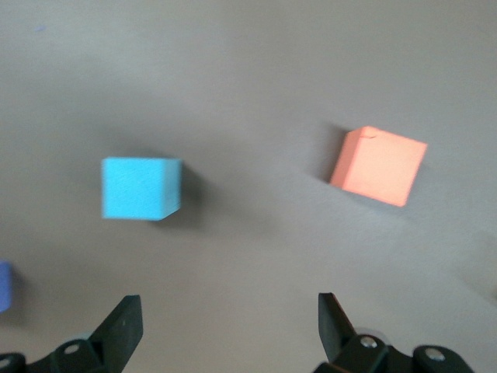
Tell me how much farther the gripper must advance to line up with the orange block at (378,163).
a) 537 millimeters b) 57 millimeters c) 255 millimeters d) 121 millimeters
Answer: d) 121 millimeters
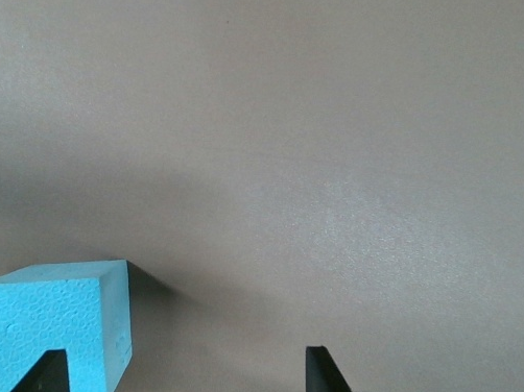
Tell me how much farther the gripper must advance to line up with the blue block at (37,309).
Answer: 22 millimeters.
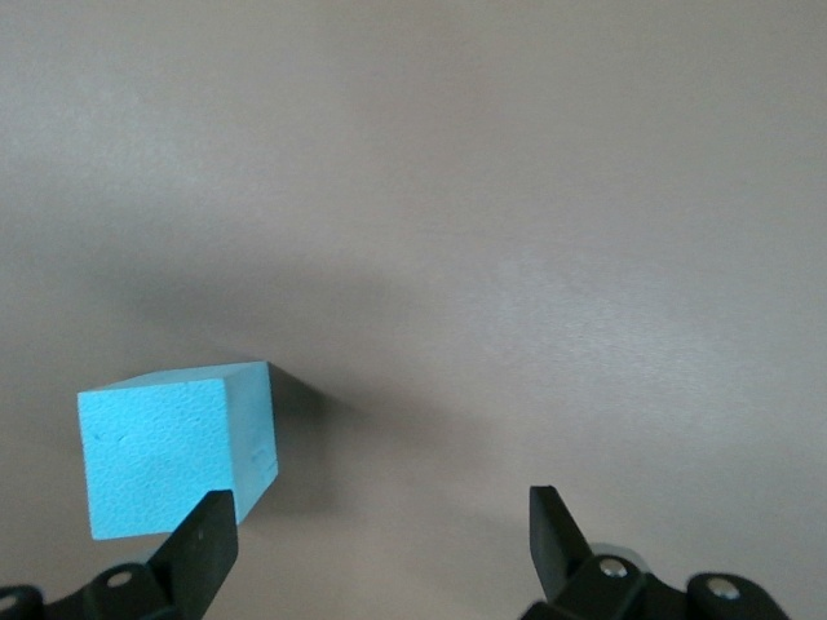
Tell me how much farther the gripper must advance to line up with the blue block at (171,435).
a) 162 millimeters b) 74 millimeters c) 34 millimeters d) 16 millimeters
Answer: c) 34 millimeters
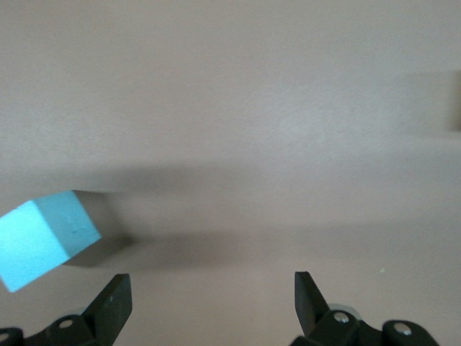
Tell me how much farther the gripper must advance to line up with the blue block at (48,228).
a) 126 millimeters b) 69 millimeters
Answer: b) 69 millimeters
